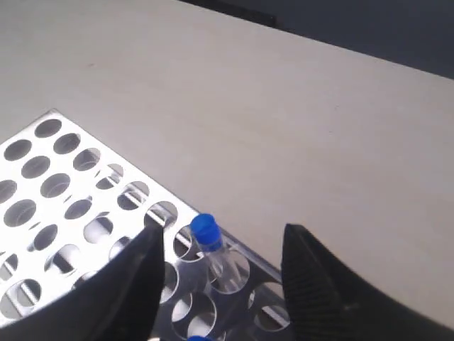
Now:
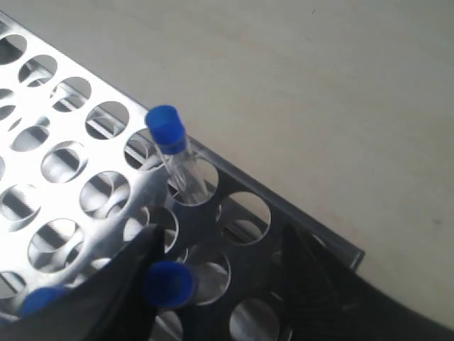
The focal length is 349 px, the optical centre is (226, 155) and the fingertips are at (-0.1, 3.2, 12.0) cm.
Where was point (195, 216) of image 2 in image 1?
[230, 303]
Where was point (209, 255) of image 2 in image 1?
[242, 338]
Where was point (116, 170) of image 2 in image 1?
[167, 260]
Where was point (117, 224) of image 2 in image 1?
[167, 307]
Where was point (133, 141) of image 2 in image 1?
[182, 230]
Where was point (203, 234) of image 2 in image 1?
[238, 320]
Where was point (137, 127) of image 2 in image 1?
[184, 223]
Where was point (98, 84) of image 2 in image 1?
[155, 187]
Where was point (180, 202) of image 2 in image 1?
[217, 289]
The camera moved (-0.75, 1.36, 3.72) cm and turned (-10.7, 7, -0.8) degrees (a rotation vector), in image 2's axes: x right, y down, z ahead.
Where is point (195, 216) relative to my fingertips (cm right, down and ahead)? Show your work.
Match in image 1: (230, 303)
Lens distortion: small
With the camera's turn undone = (230, 303) rotated by (10.7, -7, 0.8) degrees = (187, 231)
Disparity in y = 231 - 216 = 15 px
Pixels from centre = 231 - 155 = 76 px
Depth = (focal length * move down - pixels from centre * move ahead) / disparity = (349 * 1.36 - 76 * 3.72) / 15 = (474.64 - 282.72) / 15 = 191.92 / 15 = 12.8 cm
Right of the camera = (x - centre x) * depth / focal length = (195 - 226) * 12.8 / 349 = -1.1 cm
Down from the camera = (y - centre y) * depth / focal length = (216 - 155) * 12.8 / 349 = 2.2 cm
From the fingertips = (right, down, depth) - fingertips = (-1.1, 2.2, 12.8) - (-0.1, 3.2, 12.0) = (-1.0, -1.0, 0.8) cm
Between the fingers? maybe
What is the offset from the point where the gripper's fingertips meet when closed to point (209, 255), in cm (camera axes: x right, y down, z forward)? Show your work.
Match in image 1: (242, 338)
Lens distortion: small, but there's too little parallax to triangulate reliably
Depth by eye ~ 13.2 cm
Right of the camera = (x - centre x) * depth / focal length = (209 - 226) * 13.2 / 349 = -0.6 cm
Down from the camera = (y - centre y) * depth / focal length = (255 - 155) * 13.2 / 349 = 3.8 cm
From the fingertips = (right, down, depth) - fingertips = (-0.6, 3.8, 13.2) - (-0.1, 3.2, 12.0) = (-0.5, 0.6, 1.2) cm
Between the fingers? maybe
